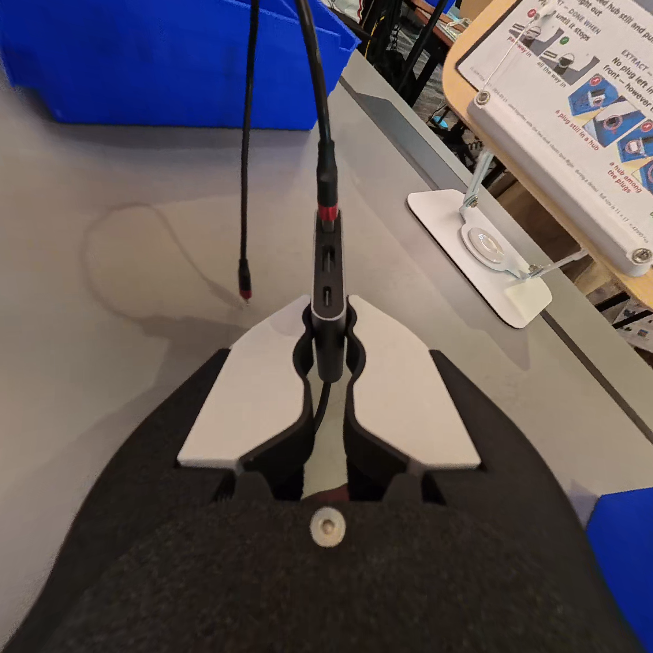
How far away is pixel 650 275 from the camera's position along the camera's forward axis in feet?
0.785

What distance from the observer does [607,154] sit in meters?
0.244

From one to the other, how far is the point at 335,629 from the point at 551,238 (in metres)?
1.571

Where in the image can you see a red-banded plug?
(327, 199)

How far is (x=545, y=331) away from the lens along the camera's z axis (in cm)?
37.6

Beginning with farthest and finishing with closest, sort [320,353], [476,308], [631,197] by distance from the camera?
[476,308] > [631,197] > [320,353]

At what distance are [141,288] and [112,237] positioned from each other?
0.045 metres

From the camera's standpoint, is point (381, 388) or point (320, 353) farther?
point (320, 353)

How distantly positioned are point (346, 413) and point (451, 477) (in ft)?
0.086

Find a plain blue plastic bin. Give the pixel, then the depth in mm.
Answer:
(162,55), 219 mm

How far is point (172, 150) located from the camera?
0.851 ft

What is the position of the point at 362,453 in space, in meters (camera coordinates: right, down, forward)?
(0.009, 0.031, 0.072)

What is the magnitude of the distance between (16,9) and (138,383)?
218mm

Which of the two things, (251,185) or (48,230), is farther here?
(251,185)

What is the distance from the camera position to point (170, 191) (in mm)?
236

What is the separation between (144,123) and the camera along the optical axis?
0.257 meters

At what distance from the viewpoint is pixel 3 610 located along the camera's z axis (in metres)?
0.110

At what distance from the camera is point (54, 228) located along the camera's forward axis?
7.25 inches

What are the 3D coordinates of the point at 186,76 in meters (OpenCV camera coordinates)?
(-0.115, -0.205, 0.241)
